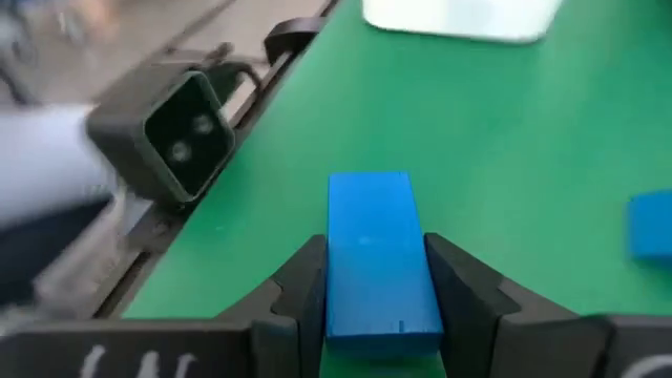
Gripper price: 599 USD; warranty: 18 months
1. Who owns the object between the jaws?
Can't tell from the photo
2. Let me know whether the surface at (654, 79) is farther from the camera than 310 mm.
no
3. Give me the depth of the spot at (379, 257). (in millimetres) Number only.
93
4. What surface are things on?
A green tabletop
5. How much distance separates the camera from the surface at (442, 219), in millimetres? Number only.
132
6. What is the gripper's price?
599 USD
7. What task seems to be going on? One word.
Grasping
